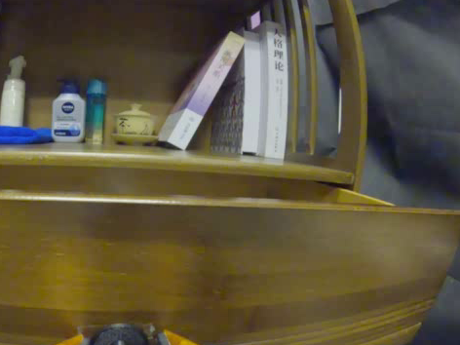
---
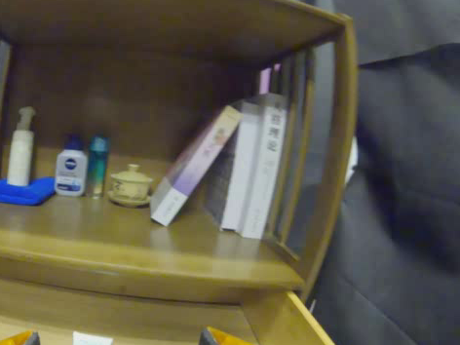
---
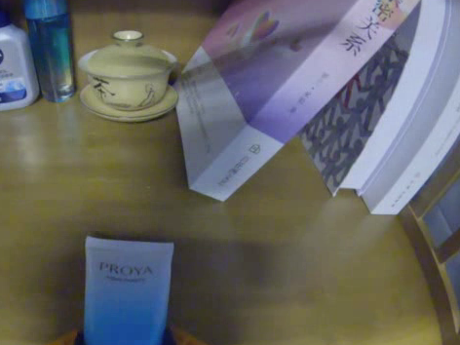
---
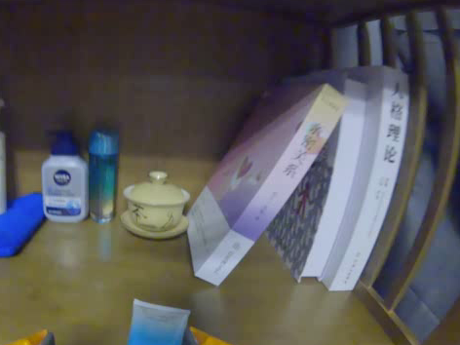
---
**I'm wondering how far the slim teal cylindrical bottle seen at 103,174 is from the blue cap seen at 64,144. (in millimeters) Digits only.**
71

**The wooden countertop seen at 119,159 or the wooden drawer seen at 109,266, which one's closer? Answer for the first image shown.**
wooden drawer

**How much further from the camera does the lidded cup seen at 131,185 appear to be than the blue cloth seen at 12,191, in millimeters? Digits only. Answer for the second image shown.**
119

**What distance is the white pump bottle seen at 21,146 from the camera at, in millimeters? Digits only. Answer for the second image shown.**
532

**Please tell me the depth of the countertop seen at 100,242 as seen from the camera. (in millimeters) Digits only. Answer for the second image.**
364

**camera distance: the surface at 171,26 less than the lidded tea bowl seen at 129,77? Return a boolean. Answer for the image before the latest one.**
False

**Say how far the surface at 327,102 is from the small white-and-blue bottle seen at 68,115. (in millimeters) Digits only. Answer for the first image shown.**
860

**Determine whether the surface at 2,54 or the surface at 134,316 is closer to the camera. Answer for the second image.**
surface at 134,316

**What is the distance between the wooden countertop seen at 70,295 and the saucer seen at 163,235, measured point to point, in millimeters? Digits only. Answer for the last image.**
153

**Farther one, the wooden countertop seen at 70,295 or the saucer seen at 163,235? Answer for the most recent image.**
saucer

